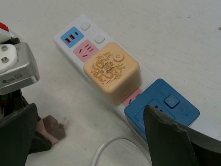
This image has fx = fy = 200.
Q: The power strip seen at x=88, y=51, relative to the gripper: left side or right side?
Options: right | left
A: left
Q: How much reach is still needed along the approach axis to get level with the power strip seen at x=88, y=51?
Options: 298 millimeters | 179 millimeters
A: 179 millimeters
